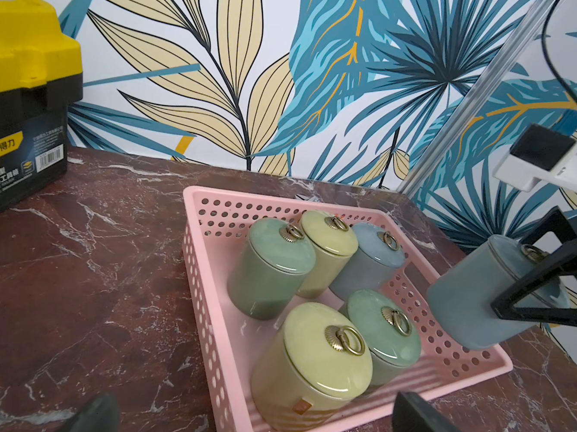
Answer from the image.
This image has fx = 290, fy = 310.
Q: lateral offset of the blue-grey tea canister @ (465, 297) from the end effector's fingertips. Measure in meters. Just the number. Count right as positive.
+0.213
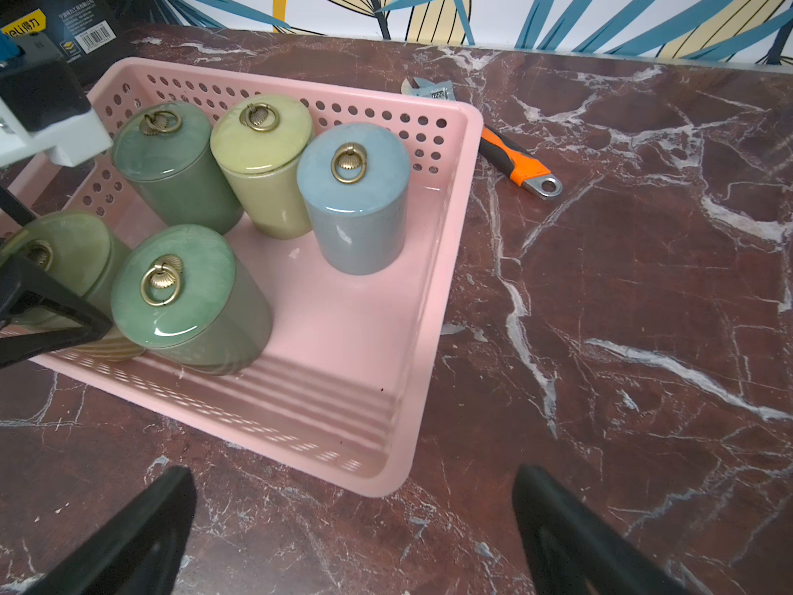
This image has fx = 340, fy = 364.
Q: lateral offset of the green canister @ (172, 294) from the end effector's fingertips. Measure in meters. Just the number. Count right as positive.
-0.105
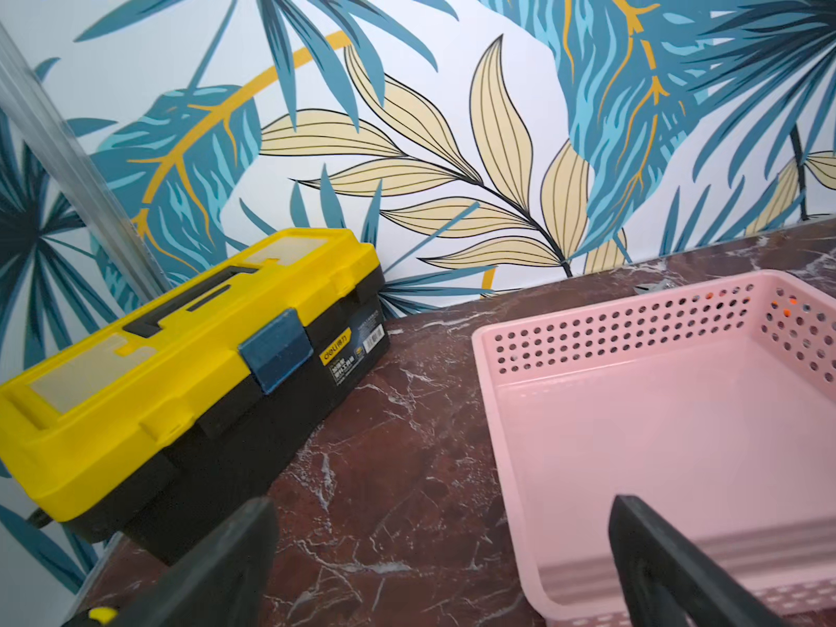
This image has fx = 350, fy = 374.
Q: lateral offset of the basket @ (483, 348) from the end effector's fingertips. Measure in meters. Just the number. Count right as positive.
+0.043
